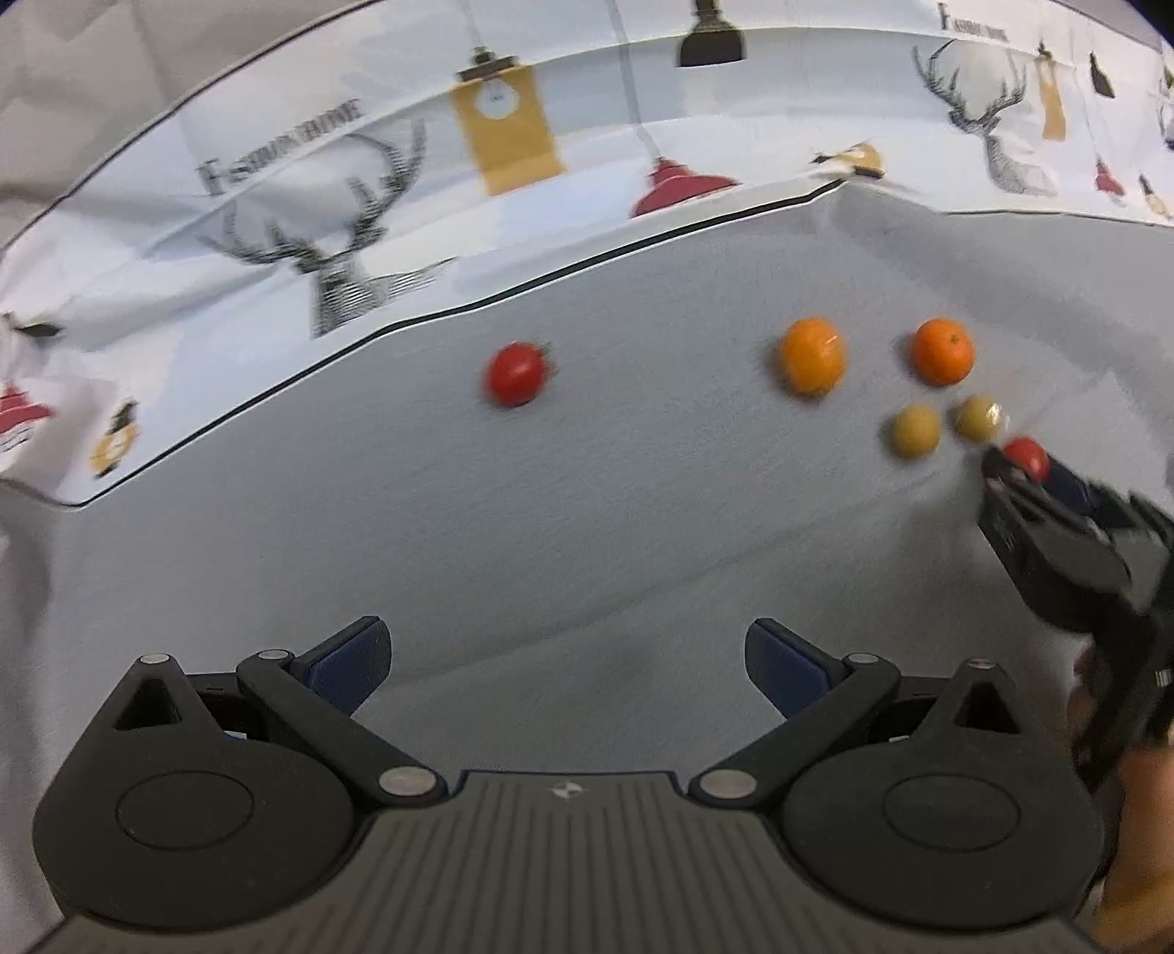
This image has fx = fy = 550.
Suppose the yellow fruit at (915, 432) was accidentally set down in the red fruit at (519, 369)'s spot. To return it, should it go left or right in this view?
Right.
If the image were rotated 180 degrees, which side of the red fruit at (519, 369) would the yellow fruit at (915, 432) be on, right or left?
Left.
